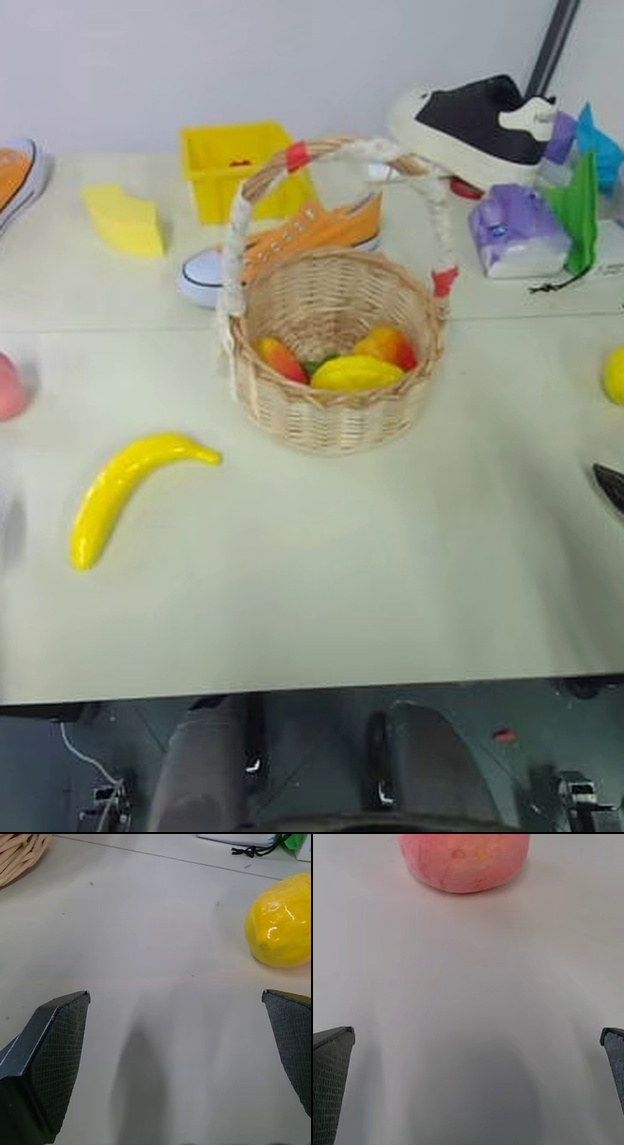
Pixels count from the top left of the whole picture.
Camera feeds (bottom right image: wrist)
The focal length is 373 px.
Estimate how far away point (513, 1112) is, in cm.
11.4
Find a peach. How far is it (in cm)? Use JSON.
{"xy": [464, 839], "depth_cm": 16.0}
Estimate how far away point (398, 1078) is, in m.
0.121
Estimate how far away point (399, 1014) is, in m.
0.137
